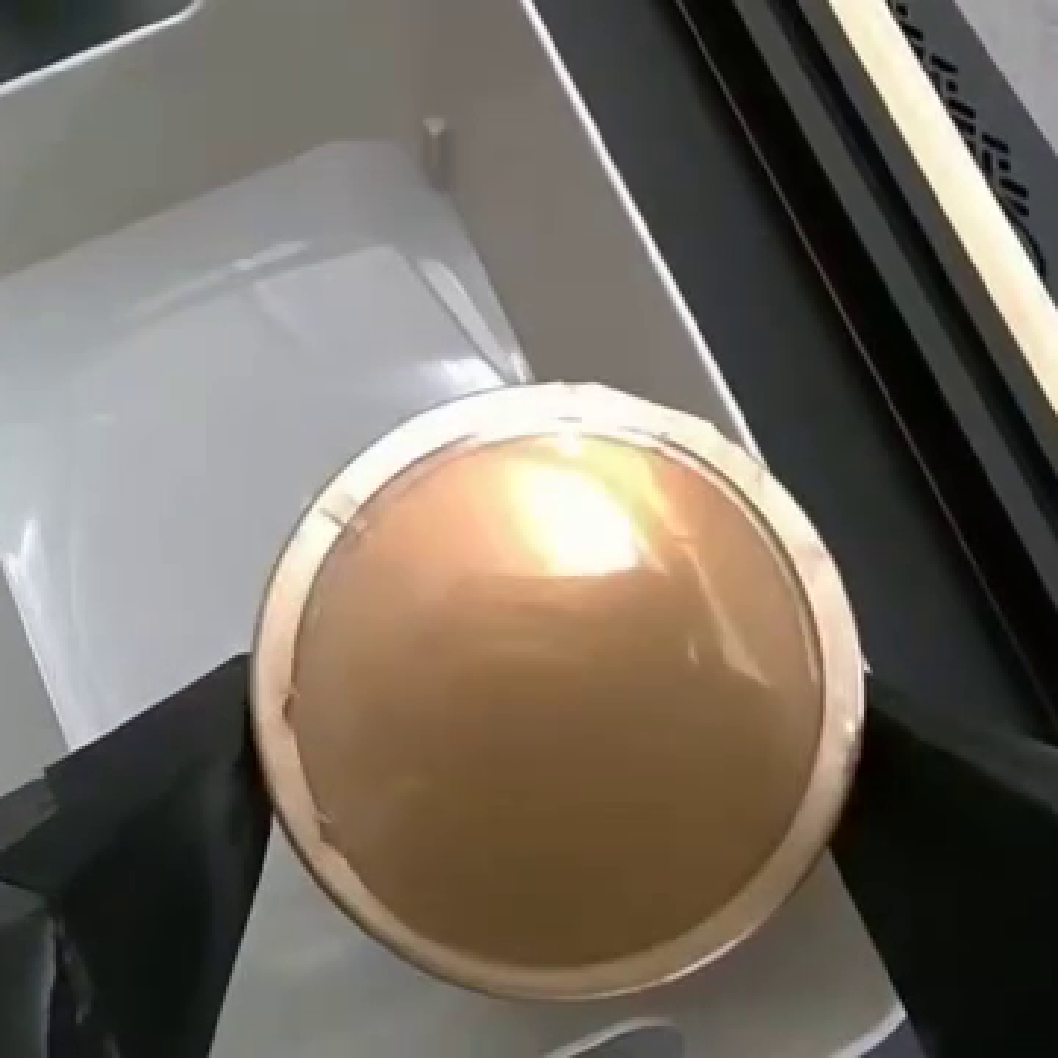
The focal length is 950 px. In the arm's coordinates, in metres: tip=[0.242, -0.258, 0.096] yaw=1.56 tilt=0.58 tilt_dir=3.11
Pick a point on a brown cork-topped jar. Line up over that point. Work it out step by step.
Brown cork-topped jar: pixel (562, 692)
Where the gripper would land: (543, 692)
Gap right in the image ~ -0.001 m
Gap up in the image ~ -0.002 m
Image right, in the arm's axes = (cos(yaw), sin(yaw)) = (cos(1.56), sin(1.56)) = (0.011, 1.000)
Image up, in the arm's axes = (-sin(yaw), cos(yaw)) = (-1.000, 0.011)
Move = gap right * image right + gap up * image up = -0.001 * (0.011, 1.000) + (-0.002) * (-1.000, 0.011) = (0.002, -0.001) m
Target = tip + move = (0.242, -0.258) + (0.002, -0.001) = (0.244, -0.259) m
Distance to move = sqrt(0.002**2 + (-0.001)**2) = 0.002 m
Lined up before moving (within 0.02 m)? 0.002 < 0.02, so yes
